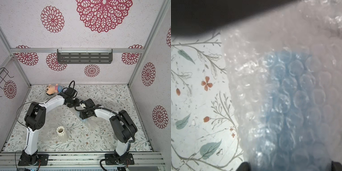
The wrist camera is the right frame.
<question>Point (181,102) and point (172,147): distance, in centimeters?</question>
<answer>5.2 cm</answer>
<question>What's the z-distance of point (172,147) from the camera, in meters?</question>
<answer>0.205 m</answer>
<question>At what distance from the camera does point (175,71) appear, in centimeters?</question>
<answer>20.5 cm</answer>
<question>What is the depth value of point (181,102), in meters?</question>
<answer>0.200 m</answer>
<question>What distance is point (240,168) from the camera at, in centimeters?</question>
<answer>9.0 cm</answer>
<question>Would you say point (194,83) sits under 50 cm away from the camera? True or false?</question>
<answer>true</answer>
